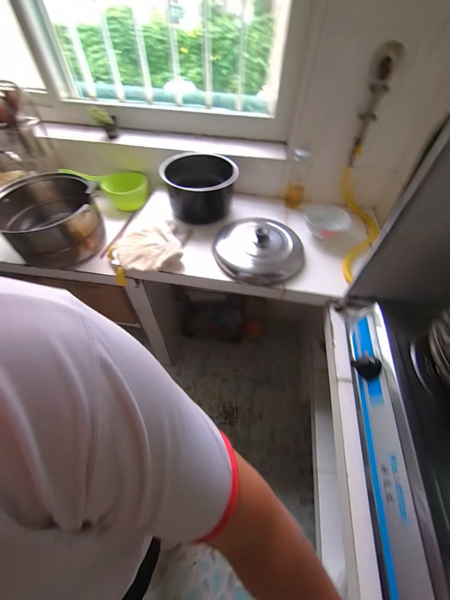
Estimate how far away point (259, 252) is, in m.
0.708
